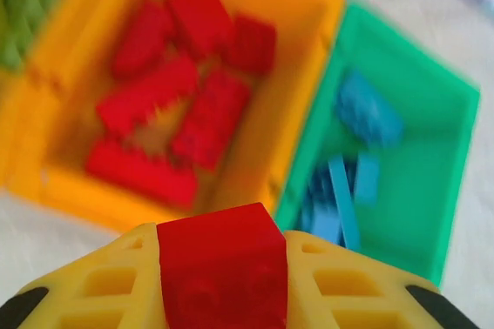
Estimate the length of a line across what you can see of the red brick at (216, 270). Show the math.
True size ≈ 2.5 cm
Edges: (161, 275), (286, 265)
Apparent size = sqrt((286 - 161)^2 + (275 - 265)^2) = 125 px
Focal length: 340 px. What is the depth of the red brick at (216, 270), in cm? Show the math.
Distance from the camera = focal length * true size / apparent size = 340 * 2.5 / 125 = 6.8 cm
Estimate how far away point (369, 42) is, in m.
0.22
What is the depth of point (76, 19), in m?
0.15
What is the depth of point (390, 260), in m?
0.23
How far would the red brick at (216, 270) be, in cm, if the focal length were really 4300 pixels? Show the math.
Distance from the camera = focal length * true size / apparent size = 4300 * 2.5 / 125 = 86.0 cm
